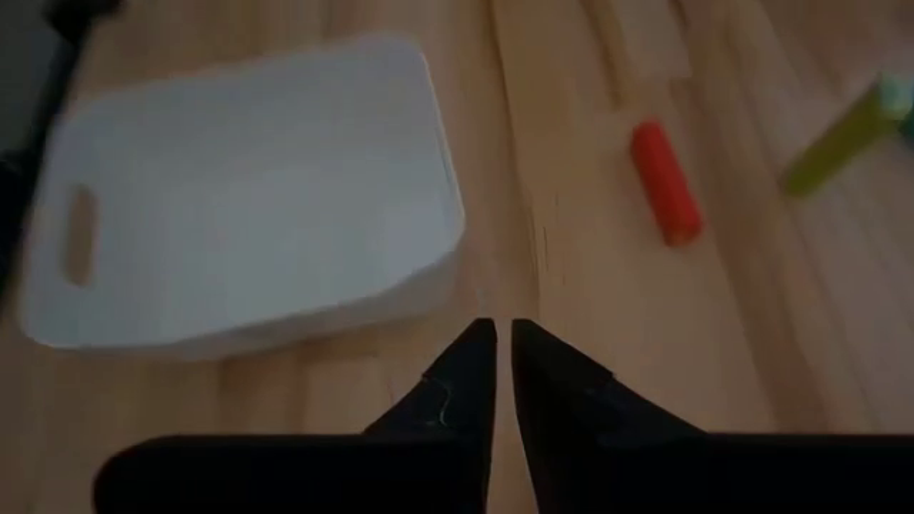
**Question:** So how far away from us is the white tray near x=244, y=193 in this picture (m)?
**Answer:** Roughly 0.302 metres

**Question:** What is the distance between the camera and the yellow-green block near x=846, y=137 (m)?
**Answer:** Roughly 0.241 metres

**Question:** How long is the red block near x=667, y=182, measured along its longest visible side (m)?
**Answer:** Roughly 0.079 metres

